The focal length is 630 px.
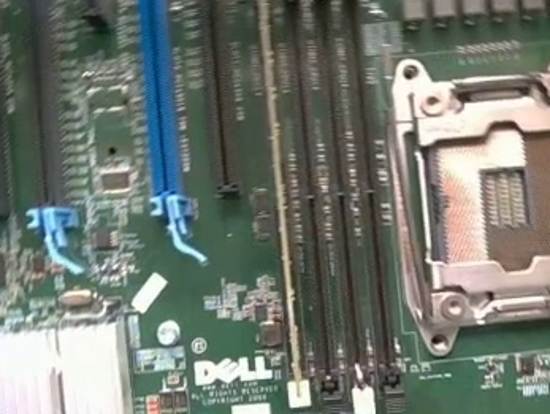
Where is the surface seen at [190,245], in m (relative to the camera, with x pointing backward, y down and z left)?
(-0.219, 0.013, 0.029)

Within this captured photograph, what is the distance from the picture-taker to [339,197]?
213mm

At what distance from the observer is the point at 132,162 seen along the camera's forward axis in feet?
0.73

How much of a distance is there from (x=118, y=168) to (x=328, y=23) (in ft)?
0.29

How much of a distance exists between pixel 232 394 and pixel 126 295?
5.0 centimetres

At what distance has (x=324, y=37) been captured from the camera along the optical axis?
0.22 metres

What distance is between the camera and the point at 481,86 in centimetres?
21.5

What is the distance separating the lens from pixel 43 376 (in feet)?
0.68

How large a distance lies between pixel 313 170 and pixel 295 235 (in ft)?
0.08

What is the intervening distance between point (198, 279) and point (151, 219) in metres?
0.03

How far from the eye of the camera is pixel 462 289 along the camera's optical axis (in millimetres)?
210

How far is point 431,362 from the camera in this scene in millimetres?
212

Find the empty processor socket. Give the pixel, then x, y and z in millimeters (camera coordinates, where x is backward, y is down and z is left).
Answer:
(506, 200), at (-213, -2, -80)

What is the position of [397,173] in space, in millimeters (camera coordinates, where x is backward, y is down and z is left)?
(-216, -11, -42)

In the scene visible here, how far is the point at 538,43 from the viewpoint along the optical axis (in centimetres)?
21.9
